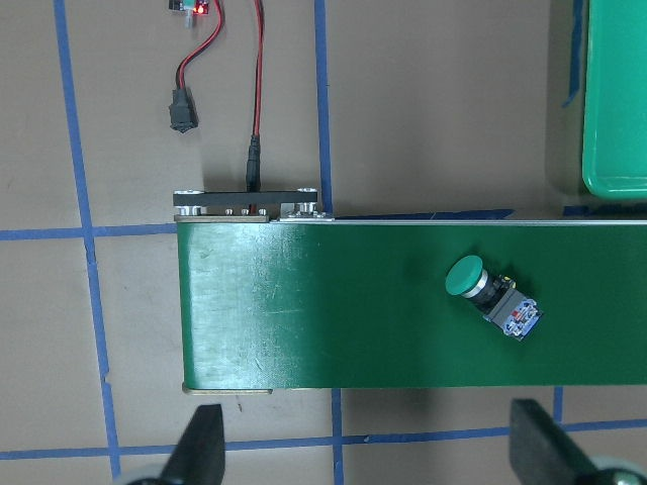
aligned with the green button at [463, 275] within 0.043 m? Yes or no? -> no
